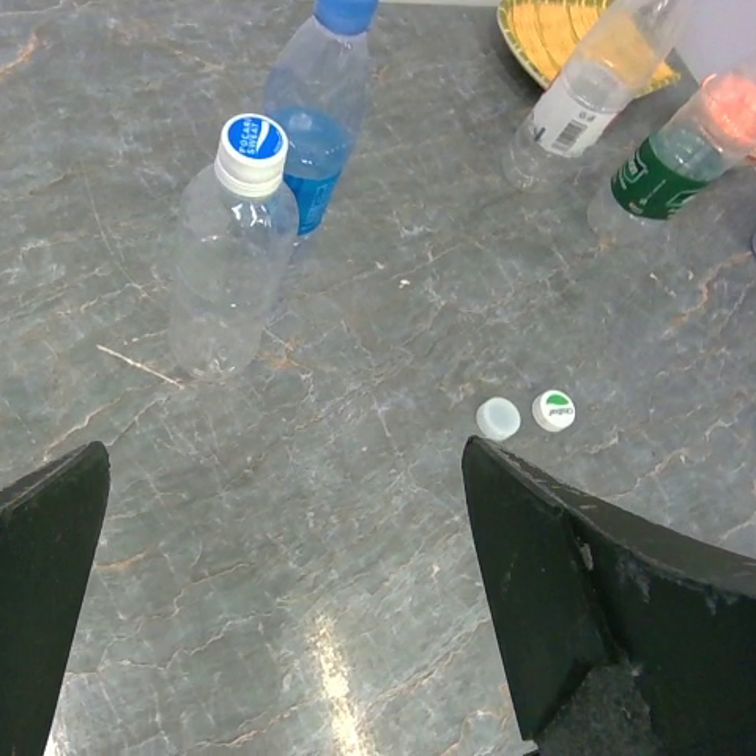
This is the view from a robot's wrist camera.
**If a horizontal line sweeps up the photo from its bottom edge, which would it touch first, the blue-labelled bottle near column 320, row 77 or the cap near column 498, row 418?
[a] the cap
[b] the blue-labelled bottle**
[a] the cap

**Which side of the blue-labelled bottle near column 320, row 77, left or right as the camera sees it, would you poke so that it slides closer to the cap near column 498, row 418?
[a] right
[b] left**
[b] left

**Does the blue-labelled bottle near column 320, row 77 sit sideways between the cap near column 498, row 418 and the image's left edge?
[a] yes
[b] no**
[a] yes

